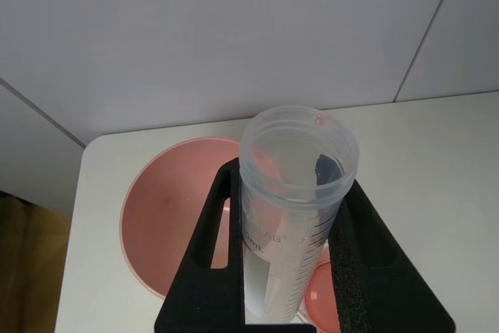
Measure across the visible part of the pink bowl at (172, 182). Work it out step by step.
Real span ≈ 13.2 cm
Opposite edges: (132, 271), (201, 138)
Apparent span = √((201 - 132)² + (271 - 138)²) = 150 px
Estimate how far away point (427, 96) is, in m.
0.380
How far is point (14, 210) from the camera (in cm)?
127.2
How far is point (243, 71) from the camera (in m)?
0.318
